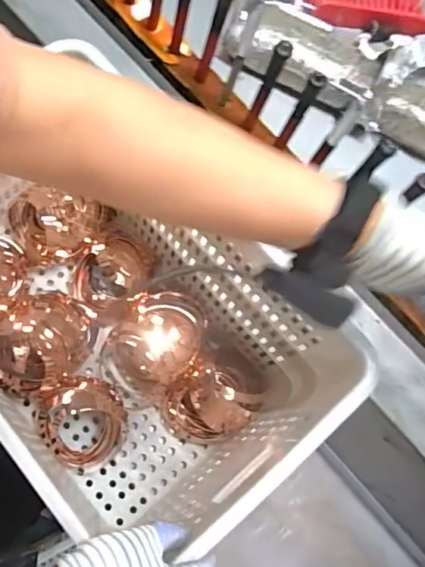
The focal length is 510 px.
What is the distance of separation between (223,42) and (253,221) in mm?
477

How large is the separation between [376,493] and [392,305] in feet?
0.923

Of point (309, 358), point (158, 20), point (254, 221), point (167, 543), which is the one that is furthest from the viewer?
point (158, 20)

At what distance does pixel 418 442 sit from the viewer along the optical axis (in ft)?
2.107

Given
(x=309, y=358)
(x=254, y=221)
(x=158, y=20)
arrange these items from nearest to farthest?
(x=254, y=221), (x=309, y=358), (x=158, y=20)

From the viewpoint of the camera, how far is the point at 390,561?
740mm

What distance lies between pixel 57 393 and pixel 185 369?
184 millimetres

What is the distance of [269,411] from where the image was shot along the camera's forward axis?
0.701 m

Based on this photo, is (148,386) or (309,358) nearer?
(309,358)

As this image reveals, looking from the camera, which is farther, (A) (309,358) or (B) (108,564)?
(A) (309,358)

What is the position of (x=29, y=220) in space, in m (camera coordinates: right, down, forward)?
(-0.281, -0.090, 0.734)

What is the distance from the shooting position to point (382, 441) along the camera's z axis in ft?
2.188

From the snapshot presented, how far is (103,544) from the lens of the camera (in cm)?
40.9

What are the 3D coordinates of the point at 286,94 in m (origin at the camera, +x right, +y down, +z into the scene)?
(0.091, -0.257, 0.763)

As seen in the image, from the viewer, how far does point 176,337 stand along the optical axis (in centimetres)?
70.5

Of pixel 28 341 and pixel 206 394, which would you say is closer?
pixel 28 341

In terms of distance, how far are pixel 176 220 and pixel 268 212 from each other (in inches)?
2.51

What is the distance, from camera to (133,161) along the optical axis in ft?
1.097

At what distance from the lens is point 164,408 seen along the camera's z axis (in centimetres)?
73.1

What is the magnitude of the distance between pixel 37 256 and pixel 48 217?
0.072m

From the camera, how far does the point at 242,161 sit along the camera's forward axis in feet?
1.164

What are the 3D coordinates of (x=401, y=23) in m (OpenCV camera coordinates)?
(0.257, -0.367, 0.830)

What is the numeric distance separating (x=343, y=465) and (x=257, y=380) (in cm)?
17.0
